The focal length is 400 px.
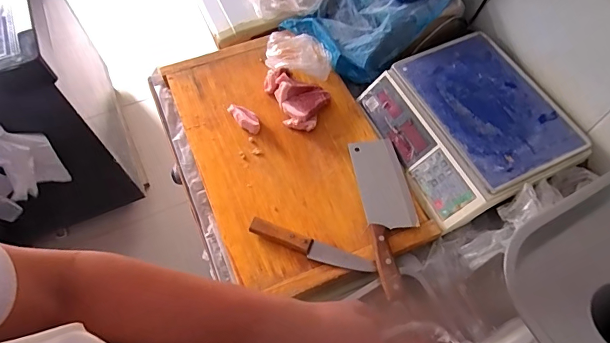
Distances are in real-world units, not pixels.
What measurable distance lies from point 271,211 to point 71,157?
0.831 metres

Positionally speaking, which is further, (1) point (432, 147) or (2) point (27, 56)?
(2) point (27, 56)

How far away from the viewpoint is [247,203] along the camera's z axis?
2.473 ft

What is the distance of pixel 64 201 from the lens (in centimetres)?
132.9

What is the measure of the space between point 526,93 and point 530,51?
0.104m

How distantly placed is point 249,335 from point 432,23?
73.4 centimetres

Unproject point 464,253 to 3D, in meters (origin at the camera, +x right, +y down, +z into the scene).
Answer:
(0.289, 0.148, 0.723)

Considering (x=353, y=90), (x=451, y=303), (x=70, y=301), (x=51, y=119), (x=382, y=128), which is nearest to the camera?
(x=70, y=301)

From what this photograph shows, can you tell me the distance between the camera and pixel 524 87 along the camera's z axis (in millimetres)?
800

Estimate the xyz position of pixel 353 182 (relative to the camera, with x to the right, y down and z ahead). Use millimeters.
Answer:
(93, 21, 767)

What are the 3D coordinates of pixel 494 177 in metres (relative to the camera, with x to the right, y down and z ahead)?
(0.328, 0.011, 0.693)

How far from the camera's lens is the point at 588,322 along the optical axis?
324 millimetres

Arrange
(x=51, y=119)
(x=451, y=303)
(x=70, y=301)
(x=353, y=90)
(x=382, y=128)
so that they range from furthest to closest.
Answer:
1. (x=51, y=119)
2. (x=353, y=90)
3. (x=382, y=128)
4. (x=451, y=303)
5. (x=70, y=301)

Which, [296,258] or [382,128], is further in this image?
[382,128]

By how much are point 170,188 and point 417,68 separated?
52.88 inches

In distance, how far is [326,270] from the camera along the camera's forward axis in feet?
2.232

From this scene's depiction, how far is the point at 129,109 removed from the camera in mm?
2161

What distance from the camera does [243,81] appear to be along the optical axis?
921mm

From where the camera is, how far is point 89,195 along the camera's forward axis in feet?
4.466

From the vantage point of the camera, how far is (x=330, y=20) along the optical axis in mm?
965

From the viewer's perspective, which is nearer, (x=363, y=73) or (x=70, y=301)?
(x=70, y=301)

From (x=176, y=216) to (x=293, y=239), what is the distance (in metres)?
1.246

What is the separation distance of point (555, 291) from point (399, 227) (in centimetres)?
37.8
